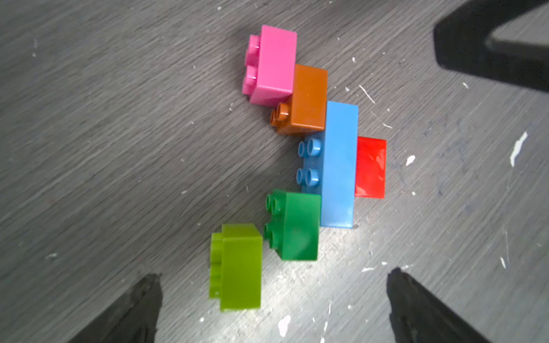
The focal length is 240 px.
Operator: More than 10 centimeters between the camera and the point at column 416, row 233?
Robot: yep
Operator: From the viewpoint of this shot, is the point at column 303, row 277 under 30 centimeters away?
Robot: yep
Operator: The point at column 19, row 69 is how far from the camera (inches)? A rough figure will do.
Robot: Approximately 5 inches.
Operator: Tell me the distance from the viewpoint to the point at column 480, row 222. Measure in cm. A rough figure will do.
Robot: Depth: 19 centimeters.
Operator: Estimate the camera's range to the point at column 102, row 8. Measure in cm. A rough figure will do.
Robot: The camera is 12 centimeters from the point at column 102, row 8.
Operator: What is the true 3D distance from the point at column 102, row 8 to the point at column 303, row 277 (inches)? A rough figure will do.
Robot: Best guess: 7 inches.
